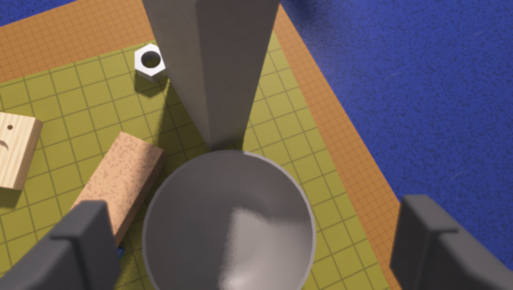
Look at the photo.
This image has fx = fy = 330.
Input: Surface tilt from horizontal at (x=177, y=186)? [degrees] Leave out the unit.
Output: 60
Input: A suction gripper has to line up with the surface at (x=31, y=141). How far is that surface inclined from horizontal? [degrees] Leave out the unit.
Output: 89
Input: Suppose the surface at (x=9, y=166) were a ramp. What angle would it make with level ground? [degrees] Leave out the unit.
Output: 0
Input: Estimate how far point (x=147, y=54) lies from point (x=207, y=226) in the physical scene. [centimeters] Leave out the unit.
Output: 19
